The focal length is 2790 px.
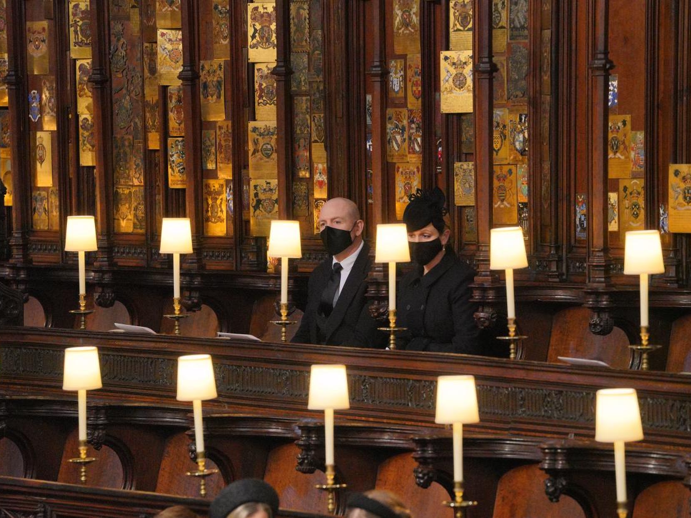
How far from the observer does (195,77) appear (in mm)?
19885

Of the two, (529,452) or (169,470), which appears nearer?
(529,452)

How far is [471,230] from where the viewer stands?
1919 cm

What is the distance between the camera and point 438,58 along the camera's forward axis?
19.5 meters

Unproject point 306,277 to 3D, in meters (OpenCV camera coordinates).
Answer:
(-0.26, 0.12, 18.67)

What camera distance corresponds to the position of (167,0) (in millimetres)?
21931

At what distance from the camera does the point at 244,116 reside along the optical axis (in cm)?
2126

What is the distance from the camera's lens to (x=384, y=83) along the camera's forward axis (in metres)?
18.4

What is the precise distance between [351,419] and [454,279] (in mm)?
1411

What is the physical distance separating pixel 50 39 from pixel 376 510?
15.4 metres

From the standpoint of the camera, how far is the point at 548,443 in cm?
1139

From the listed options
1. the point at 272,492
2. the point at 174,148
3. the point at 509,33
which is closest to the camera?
the point at 272,492

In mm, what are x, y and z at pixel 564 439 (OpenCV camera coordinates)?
(962, 794, 12255)

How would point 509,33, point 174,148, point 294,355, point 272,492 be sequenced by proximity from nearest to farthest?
point 272,492
point 294,355
point 509,33
point 174,148

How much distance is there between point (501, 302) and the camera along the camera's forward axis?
15.5 meters

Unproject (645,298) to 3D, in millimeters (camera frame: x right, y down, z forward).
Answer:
(1369, 183, 12741)

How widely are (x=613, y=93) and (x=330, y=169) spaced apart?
3.20m

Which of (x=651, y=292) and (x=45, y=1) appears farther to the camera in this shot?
(x=45, y=1)

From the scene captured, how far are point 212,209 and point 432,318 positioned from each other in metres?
6.58

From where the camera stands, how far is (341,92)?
2022 centimetres

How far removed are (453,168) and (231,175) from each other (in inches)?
107

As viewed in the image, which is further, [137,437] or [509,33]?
[509,33]

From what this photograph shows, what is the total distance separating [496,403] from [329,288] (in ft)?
11.5
